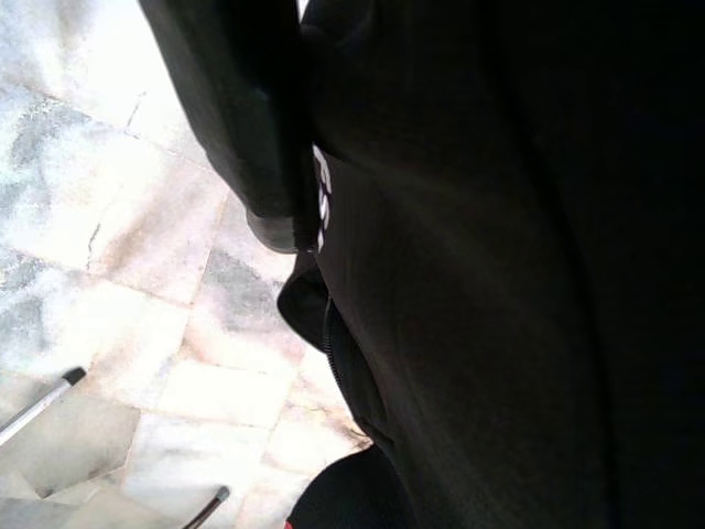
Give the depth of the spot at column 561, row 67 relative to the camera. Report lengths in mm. Approx. 72 mm
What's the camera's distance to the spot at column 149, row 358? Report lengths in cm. Approx. 90.6 cm
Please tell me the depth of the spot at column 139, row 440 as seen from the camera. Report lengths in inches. Approx. 38.4 in
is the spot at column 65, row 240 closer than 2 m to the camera Yes
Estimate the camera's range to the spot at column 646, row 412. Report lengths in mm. Approx. 77 mm
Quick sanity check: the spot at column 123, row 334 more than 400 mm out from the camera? Yes
